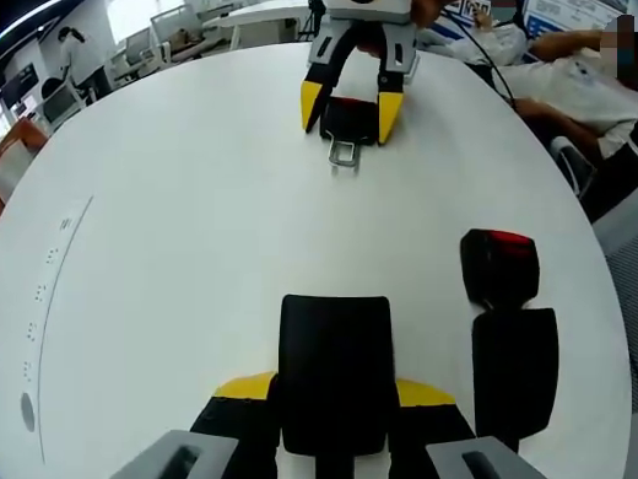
- I need to know: is the surface at [374, 469] over 4.6 centimetres from the camera?
= Yep
- Can you tell me whether the surface at [452, 120] or the surface at [427, 150] is closer to the camera?
= surface at [427, 150]
- At what distance from the camera does the surface at [470, 136] appear, in centimeters? Digits only.
= 24.0
- Looking at this photo, would you say the surface at [176, 133] is nearer to the camera than the surface at [157, 334]?
= Nope
- Please give distance of the surface at [157, 334] from the surface at [452, 120]. (Unit: centimeters) Digits only.
= 34.6
- How far off is the surface at [275, 318] from whoever took this picture, in centimeters? Digits only.
= 13.6
- What is the distance between the surface at [427, 150] and the surface at [176, 133], measured point to point, in centimeters? Digits only.
= 26.8
- Distance of the surface at [470, 136] relative to the surface at [374, 469], in centimeters? Digits only.
= 30.9
